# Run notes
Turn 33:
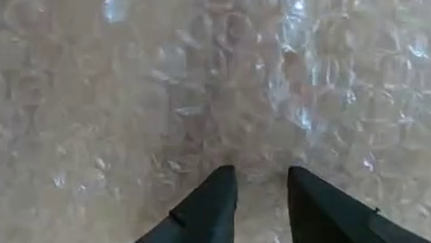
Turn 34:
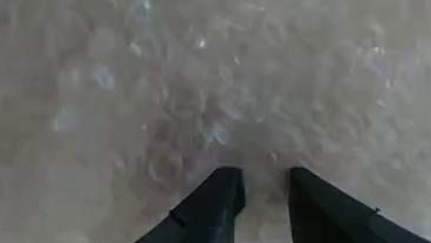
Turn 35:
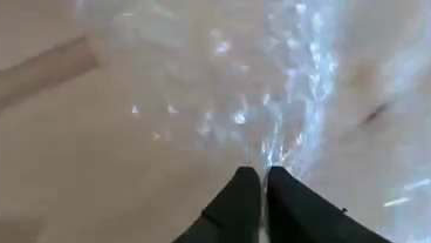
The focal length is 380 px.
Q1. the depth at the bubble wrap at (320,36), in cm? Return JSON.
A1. {"estimate_cm": 17.2}

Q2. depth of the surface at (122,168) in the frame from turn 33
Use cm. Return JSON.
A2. {"estimate_cm": 10.7}

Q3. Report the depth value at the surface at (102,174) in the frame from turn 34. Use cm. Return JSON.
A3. {"estimate_cm": 10.4}

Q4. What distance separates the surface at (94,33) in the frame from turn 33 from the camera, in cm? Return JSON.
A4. {"estimate_cm": 9.8}

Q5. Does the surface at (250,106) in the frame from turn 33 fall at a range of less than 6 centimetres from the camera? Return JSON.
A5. {"estimate": false}

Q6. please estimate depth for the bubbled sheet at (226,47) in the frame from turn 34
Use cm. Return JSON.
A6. {"estimate_cm": 10.0}

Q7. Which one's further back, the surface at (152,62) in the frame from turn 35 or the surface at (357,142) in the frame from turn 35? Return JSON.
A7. {"estimate": "surface at (357,142) in the frame from turn 35"}

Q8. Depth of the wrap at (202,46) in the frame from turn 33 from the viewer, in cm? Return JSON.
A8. {"estimate_cm": 9.9}

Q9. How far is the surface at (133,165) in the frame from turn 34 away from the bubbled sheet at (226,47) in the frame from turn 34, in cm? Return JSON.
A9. {"estimate_cm": 4.0}

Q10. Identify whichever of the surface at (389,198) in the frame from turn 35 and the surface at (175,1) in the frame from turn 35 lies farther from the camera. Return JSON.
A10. {"estimate": "surface at (389,198) in the frame from turn 35"}

